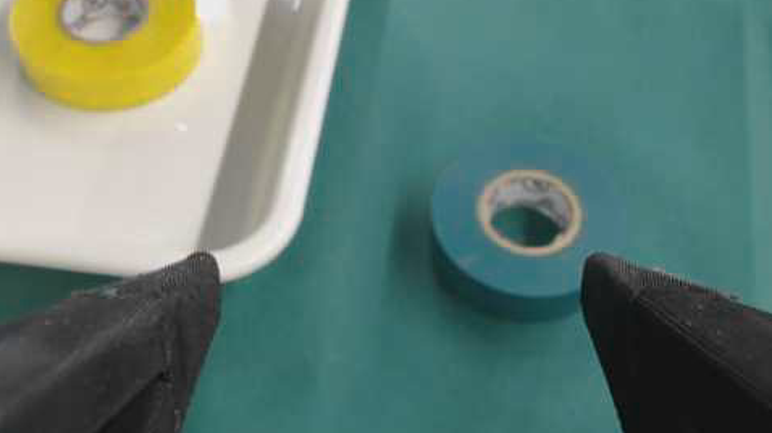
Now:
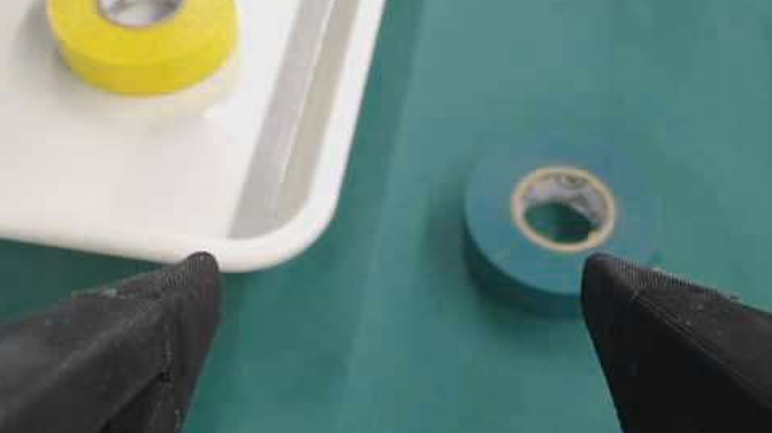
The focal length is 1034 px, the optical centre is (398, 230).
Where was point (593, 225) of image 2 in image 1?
[560, 228]
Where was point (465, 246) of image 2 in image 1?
[433, 253]
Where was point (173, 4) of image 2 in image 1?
[136, 18]
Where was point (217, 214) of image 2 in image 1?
[184, 227]
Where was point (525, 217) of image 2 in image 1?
[492, 222]
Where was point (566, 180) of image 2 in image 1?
[531, 183]
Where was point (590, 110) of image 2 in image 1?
[554, 114]
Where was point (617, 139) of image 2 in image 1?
[582, 142]
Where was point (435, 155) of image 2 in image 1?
[401, 163]
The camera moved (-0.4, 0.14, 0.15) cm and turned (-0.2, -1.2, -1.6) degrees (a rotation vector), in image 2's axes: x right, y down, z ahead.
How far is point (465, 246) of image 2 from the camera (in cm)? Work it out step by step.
Match in image 1: (433, 253)
Lens distortion: small
Corrected for the turn = (433, 253) rotated by (0.2, 1.2, 1.6) degrees = (454, 251)
Disparity in x = 454 - 465 = -11 px
Pixels from centre = 454 - 398 = 56 px
Depth = (focal length × move right - pixels from centre × move ahead) / disparity = (1034 × (-0.4) - 56 × 0.15) / (-11) = (-413.6 - 8.4) / (-11) = -422 / (-11) = 38.4 cm
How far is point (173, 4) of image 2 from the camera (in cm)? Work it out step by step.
Match in image 1: (136, 18)
Lens distortion: small
Corrected for the turn = (136, 18) rotated by (0.2, 1.2, 1.6) degrees = (165, 8)
Disparity in x = 165 - 173 = -8 px, too small to triangulate
Estimated depth ≈ 42.3 cm
